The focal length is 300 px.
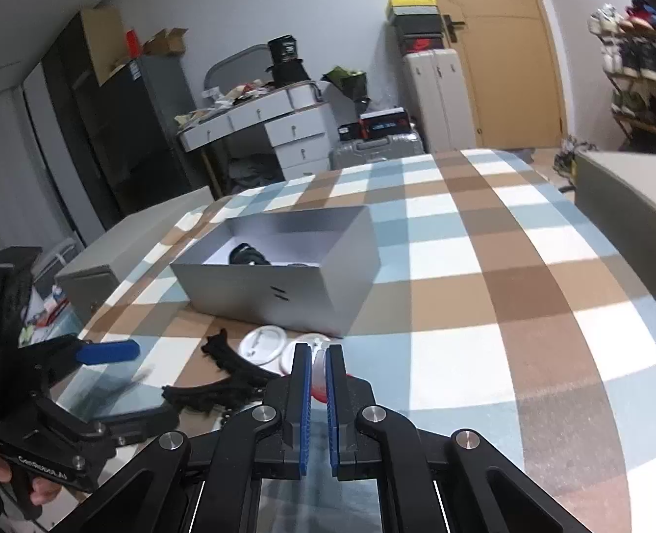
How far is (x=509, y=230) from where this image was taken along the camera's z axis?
27.6 cm

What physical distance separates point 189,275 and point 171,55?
2.432m

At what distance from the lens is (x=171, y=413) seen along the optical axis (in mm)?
143

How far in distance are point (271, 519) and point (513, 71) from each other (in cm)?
242.2

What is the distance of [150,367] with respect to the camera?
24.8 centimetres

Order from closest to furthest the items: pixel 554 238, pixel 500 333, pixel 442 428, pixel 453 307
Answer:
pixel 442 428 → pixel 500 333 → pixel 453 307 → pixel 554 238

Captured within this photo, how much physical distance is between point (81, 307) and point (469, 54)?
242.6cm

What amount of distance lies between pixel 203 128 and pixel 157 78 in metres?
0.607

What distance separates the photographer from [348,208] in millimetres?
265

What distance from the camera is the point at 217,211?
62.9 cm

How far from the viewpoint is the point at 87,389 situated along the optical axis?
0.238 meters

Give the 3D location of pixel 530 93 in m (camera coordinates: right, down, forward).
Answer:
(1.453, -1.242, 1.535)

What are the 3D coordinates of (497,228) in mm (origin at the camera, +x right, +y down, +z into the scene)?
(181, -42, 286)

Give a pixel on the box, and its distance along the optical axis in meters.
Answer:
(281, 297), 0.223 meters

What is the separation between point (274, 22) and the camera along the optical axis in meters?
1.589

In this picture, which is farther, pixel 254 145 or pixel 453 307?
pixel 254 145

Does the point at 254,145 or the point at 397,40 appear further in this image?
the point at 254,145

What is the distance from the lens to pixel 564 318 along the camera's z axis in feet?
0.549
